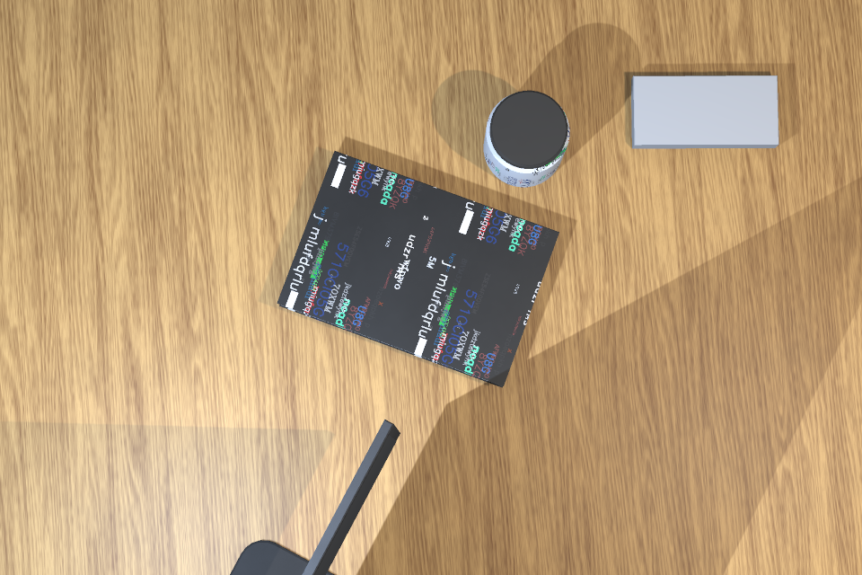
Using depth, how far is the box @ (705, 111) from the jar @ (525, 138)?
They're about 0.7 feet apart.
how far between the book @ (417, 269) and the spot at pixel (310, 220)
About 0.4 feet.
Could you check if the spot at pixel (272, 318) is closer to the camera than 2.6 feet? Return a boolean.
False
How far off is the spot at pixel (278, 546) from whoever took this picture?
Estimated at 5.9 feet.
I'd like the distance from the camera to the spot at pixel (389, 350).
The camera is 6.0 feet from the spot at pixel (389, 350).
Taking depth into account, what's the distance between the spot at pixel (519, 392) and the spot at pixel (272, 318)?
About 0.9 feet apart.
From where this photo was taken, how far away is the book @ (417, 269)?
It's roughly 6.0 feet from the lens.
